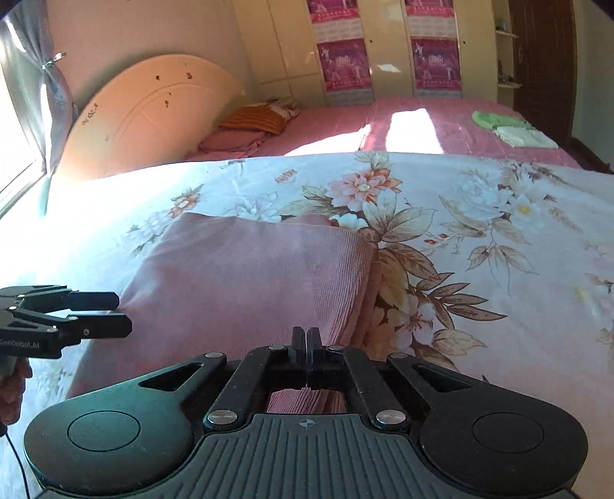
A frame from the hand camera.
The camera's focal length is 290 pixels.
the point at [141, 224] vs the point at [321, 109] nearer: point at [141, 224]
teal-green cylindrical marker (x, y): teal-green cylindrical marker not found
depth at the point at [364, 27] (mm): 1605
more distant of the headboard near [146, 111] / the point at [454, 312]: headboard near [146, 111]
